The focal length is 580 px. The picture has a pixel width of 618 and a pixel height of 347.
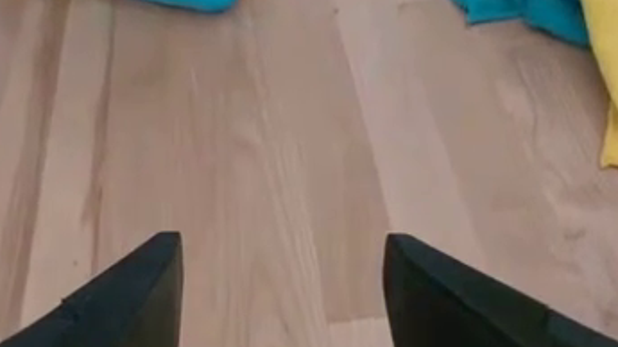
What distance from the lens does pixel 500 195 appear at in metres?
0.37

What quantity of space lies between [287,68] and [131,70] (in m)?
0.13

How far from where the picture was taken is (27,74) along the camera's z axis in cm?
46.3

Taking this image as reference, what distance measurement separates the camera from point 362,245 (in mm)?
358

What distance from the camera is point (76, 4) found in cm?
50.9

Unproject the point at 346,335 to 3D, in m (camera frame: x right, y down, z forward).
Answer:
(0.019, 0.089, 0.328)

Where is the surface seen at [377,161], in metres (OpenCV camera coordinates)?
(0.043, -0.008, 0.391)

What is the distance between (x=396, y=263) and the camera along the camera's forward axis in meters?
0.10

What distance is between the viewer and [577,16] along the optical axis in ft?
1.41

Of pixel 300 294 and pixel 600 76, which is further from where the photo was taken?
pixel 600 76

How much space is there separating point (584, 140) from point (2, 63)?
45.3cm

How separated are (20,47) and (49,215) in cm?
18.9

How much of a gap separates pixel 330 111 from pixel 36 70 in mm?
253

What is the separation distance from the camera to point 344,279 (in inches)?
13.64

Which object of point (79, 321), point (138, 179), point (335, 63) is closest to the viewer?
point (79, 321)

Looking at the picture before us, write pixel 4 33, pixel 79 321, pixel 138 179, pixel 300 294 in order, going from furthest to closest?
pixel 4 33 > pixel 138 179 > pixel 300 294 > pixel 79 321

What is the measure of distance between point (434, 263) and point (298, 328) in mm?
249

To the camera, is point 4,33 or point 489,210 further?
point 4,33

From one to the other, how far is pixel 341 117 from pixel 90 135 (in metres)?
0.19

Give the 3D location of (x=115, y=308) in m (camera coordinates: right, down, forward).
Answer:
(-0.024, 0.017, 0.071)

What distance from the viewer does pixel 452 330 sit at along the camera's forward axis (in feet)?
0.27

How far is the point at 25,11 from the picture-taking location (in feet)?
1.67

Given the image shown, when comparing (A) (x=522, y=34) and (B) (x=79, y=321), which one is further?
(A) (x=522, y=34)
